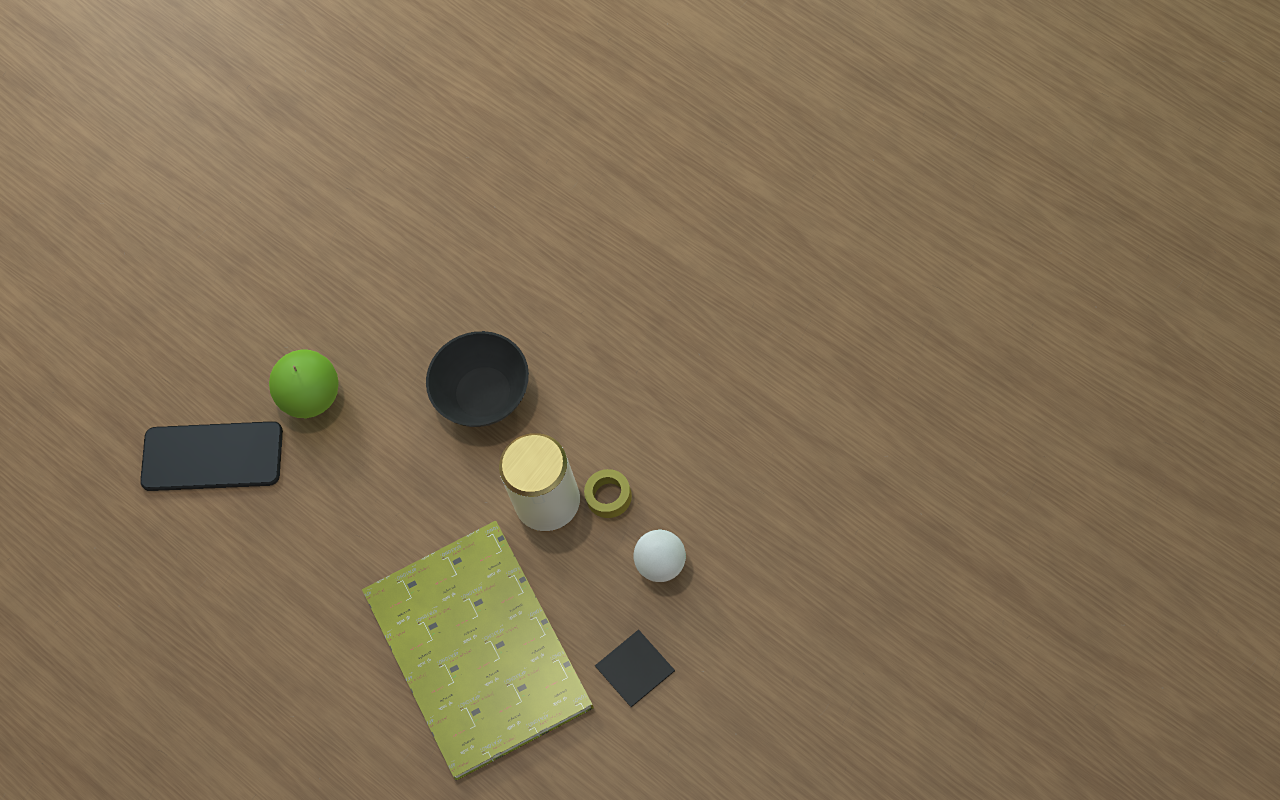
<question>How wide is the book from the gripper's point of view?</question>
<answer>0.16 m</answer>
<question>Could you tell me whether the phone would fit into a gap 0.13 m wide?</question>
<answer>Yep</answer>
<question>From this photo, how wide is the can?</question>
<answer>0.07 m</answer>
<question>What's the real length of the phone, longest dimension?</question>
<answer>0.16 m</answer>
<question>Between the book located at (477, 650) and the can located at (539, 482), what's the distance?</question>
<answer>0.20 m</answer>
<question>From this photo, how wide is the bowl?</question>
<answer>0.12 m</answer>
